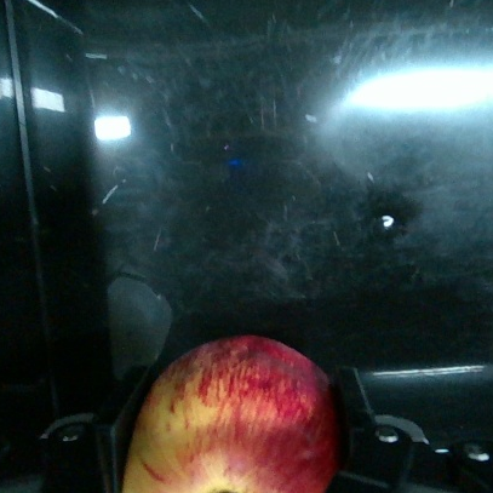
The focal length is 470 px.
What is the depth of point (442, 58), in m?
0.19
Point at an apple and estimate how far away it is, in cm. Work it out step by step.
Location: (236, 435)
Edges: (136, 424), (337, 424)
Size in the image = 337 - 136 = 201 px
True size ≈ 5.9 cm
Depth = focal length · true size / size in the image = 470 · 5.9 / 201 = 13.8 cm
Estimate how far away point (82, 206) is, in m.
0.19
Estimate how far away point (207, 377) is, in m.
0.14
